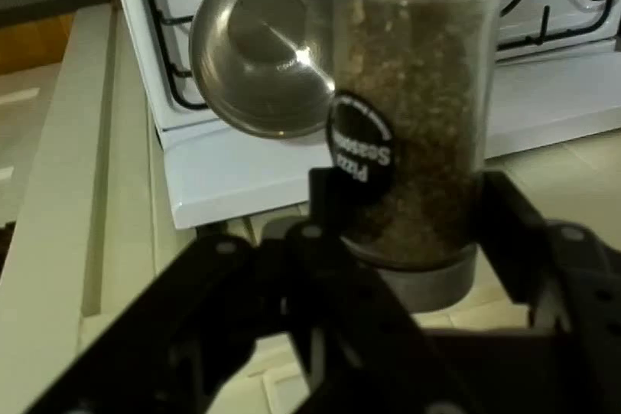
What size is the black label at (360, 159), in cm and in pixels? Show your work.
True span ~ 2.7 cm
Opposite edges: (358, 96), (362, 199)
Apparent span = sqrt((362 - 358)**2 + (199 - 96)**2) = 103 px
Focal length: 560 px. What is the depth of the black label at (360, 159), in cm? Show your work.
Depth = focal length * true span / apparent span = 560 * 2.7 / 103 = 14.7 cm
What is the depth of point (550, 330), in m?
0.10
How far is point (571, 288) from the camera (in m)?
0.10
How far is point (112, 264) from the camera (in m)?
0.60
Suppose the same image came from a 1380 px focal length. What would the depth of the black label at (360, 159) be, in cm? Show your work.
Depth = focal length * true span / apparent span = 1380 * 2.7 / 103 = 36.2 cm
